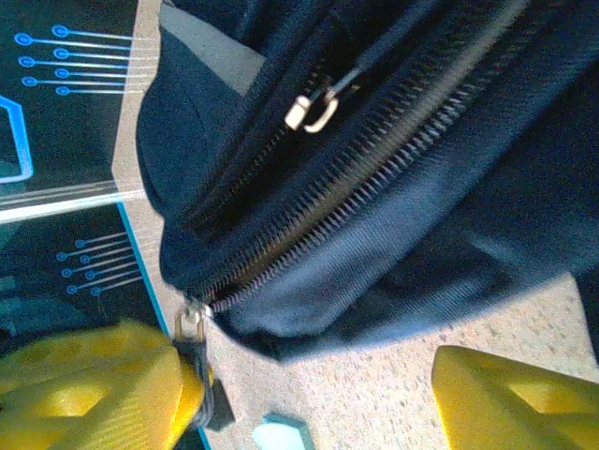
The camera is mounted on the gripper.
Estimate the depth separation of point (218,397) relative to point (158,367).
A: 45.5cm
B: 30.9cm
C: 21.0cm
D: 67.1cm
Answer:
A
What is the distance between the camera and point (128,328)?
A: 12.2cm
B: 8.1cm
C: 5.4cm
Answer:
A
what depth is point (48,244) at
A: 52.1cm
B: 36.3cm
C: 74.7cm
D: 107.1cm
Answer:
C
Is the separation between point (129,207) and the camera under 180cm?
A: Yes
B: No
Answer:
A
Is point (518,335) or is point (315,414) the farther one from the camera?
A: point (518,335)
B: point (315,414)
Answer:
B
